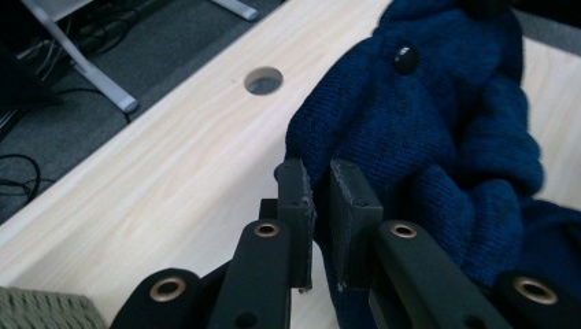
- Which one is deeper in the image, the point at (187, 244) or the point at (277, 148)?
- the point at (277, 148)
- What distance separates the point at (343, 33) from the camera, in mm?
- 411 millimeters
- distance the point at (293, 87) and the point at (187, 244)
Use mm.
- 220 millimeters
